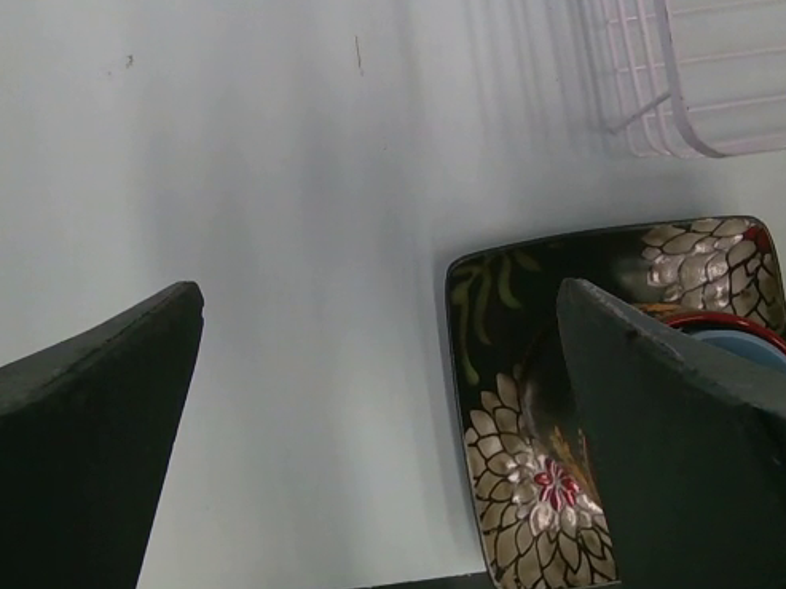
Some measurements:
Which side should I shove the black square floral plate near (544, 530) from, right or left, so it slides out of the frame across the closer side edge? Left
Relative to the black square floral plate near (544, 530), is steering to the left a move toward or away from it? Away from
